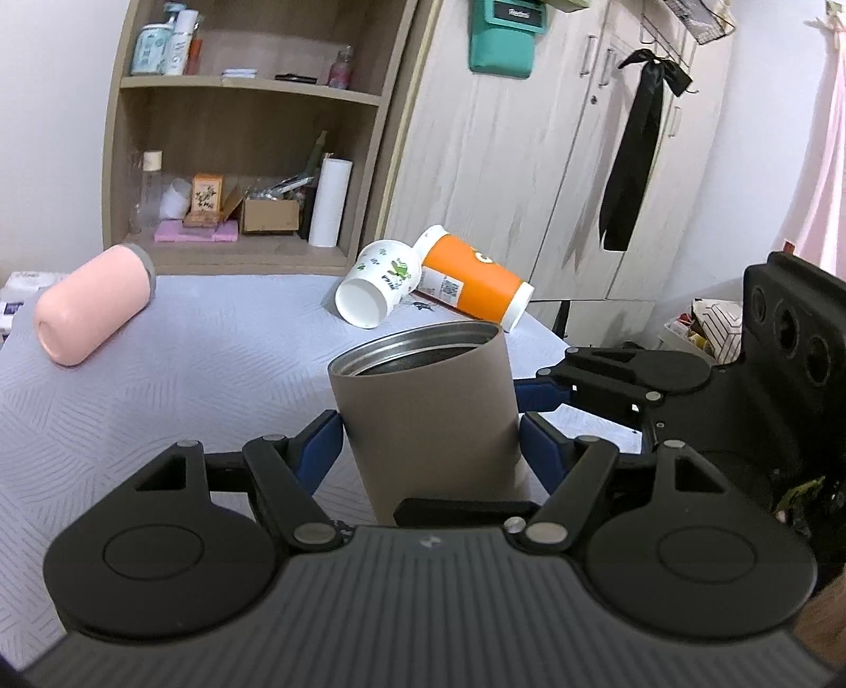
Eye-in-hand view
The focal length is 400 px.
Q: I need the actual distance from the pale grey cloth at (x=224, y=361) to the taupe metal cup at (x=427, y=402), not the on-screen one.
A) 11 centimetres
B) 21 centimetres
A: B)
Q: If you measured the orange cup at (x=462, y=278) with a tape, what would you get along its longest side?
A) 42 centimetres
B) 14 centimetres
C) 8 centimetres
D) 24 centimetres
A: B)
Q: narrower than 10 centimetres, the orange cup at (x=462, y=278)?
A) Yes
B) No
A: A)
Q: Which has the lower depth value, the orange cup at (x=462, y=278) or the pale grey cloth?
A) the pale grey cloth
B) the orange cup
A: A)
